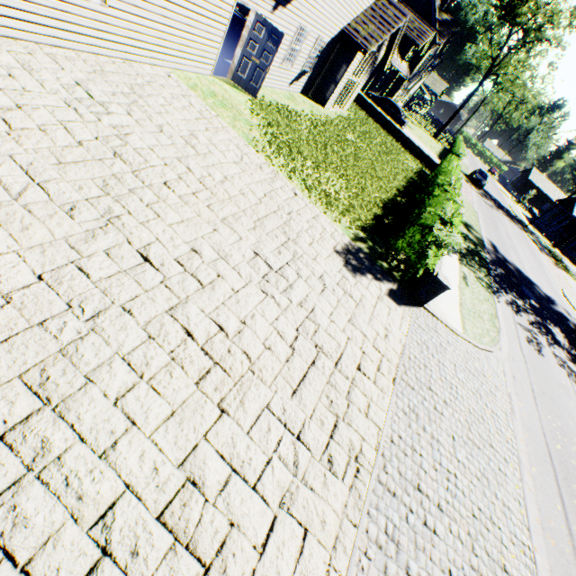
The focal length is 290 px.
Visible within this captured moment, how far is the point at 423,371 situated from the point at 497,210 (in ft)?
118

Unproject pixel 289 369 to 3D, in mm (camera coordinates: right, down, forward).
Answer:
(21, 1252, 4426)

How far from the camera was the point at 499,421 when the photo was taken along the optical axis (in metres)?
6.63

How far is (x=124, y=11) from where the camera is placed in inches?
262

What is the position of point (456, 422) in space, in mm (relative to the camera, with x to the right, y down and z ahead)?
(3362, 2681, 5738)

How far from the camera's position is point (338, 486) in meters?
3.74

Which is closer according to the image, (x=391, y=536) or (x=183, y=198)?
(x=391, y=536)

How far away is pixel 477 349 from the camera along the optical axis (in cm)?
826

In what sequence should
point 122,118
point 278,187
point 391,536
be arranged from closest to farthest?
point 391,536, point 122,118, point 278,187

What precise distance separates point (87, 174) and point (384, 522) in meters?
6.67

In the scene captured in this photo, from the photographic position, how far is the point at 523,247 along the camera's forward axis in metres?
26.5

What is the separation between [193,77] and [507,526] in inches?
524

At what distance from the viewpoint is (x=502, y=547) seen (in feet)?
14.7

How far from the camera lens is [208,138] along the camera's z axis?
24.2 ft

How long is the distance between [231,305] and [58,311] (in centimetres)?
215

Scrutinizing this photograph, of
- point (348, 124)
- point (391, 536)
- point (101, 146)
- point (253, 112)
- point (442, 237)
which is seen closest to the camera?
point (391, 536)

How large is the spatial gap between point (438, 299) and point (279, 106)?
33.0 feet

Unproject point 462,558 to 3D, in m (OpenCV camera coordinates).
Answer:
(2.42, 3.75, 4.00)

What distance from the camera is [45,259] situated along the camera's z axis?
3.48 metres

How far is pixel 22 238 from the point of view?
348 cm

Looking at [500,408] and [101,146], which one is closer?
[101,146]

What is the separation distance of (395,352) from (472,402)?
223cm

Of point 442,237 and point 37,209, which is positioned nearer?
point 37,209
